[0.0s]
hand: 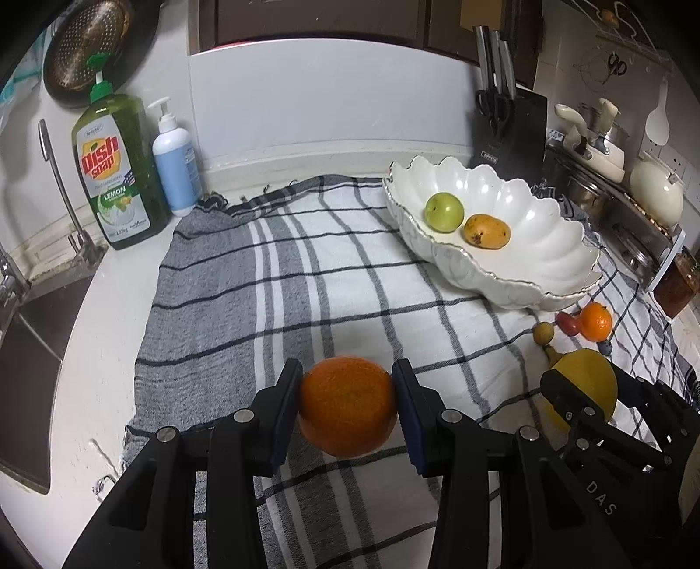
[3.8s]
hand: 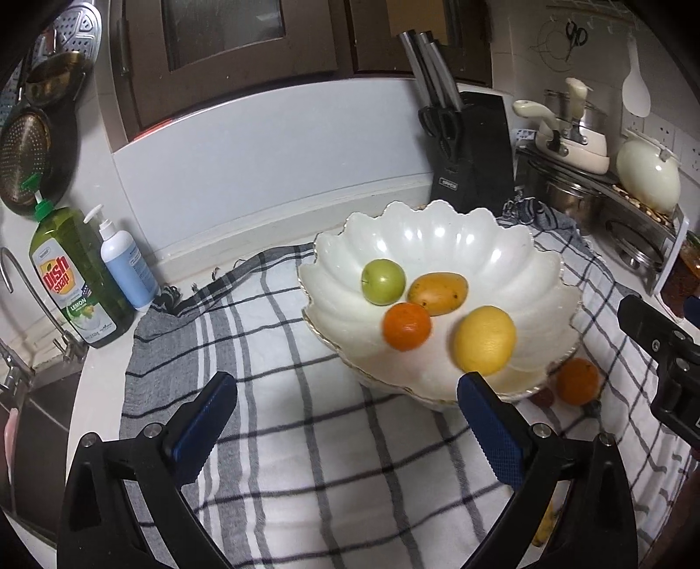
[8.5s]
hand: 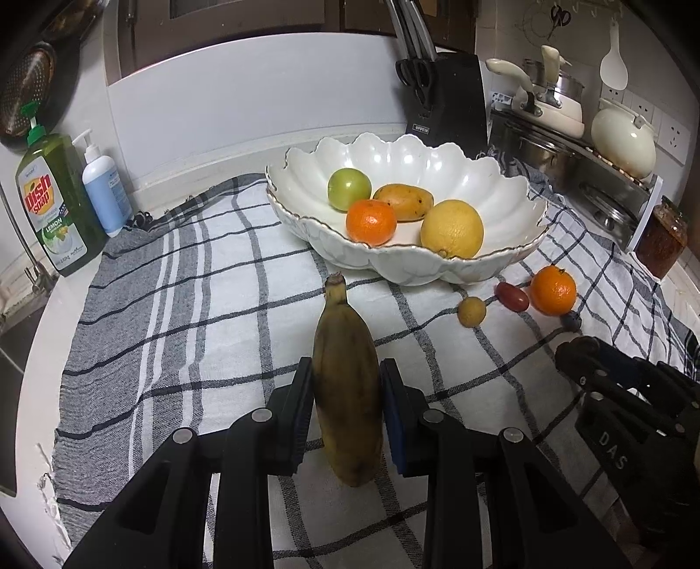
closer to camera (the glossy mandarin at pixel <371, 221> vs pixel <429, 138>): The glossy mandarin at pixel <371, 221>
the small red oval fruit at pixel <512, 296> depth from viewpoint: 7.7 in
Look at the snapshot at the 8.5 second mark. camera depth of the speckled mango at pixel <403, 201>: 10.0 in
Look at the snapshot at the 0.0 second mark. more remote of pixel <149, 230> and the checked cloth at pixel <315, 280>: Pixel <149, 230>
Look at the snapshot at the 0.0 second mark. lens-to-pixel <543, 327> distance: 8.2 in
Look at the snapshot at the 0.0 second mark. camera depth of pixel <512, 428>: 6.3 in
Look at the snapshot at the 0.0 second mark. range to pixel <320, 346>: 8.3 in
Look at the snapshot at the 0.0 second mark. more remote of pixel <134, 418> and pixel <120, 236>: Pixel <120, 236>
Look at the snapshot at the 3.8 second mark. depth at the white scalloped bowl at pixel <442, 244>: 13.4 in
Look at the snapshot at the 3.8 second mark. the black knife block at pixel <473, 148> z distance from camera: 12.7 in
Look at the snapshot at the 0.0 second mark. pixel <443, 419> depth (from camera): 2.8 in
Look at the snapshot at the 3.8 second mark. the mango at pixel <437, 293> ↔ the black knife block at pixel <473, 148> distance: 9.7 in
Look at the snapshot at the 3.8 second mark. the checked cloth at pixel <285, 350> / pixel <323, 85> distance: 14.8 in
